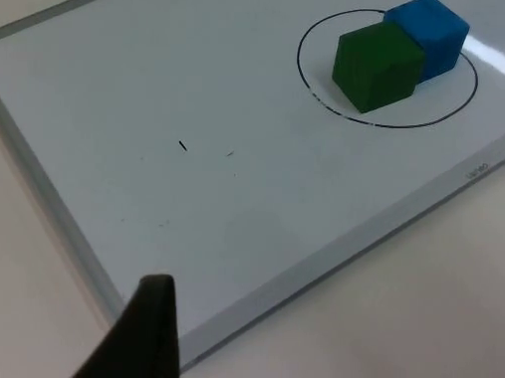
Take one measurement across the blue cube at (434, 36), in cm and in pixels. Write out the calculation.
Physical size ≈ 6.9 cm
Endpoints: (413, 0), (452, 67)
Size in the image = √((452 − 413)² + (67 − 0)²) = 78 px
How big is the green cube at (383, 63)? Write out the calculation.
Physical size ≈ 7.5 cm
Endpoints: (333, 80), (422, 51)
Size in the image = √((422 − 333)² + (80 − 51)²) = 94 px
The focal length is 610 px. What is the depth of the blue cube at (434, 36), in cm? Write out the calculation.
Distance from the camera = focal length × physical size / size in the image = 610 × 6.9 / 78 = 54.0 cm
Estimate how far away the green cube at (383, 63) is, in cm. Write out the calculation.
Distance from the camera = focal length × physical size / size in the image = 610 × 7.5 / 94 = 48.7 cm
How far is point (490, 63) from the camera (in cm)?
55.2
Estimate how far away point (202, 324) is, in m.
0.40
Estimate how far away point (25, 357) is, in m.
0.40
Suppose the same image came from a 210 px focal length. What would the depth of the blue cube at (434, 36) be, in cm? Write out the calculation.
Distance from the camera = focal length × physical size / size in the image = 210 × 6.9 / 78 = 18.6 cm
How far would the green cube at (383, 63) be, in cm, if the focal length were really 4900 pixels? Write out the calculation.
Distance from the camera = focal length × physical size / size in the image = 4900 × 7.5 / 94 = 391.0 cm
